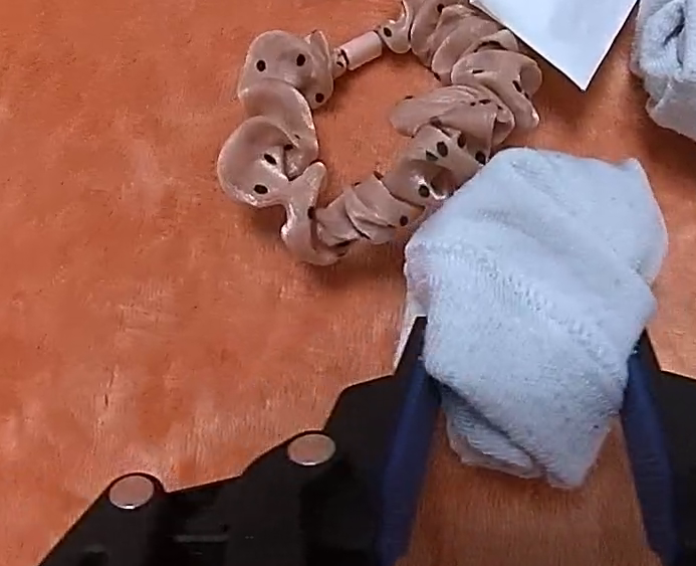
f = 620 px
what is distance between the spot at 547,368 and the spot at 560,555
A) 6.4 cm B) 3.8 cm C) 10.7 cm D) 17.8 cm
A
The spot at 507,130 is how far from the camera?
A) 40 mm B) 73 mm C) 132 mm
C
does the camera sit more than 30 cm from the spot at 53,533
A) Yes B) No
B
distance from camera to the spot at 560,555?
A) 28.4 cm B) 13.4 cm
B
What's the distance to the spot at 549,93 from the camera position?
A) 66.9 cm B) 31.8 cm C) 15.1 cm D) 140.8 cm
C
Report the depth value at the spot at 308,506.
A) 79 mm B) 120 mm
A
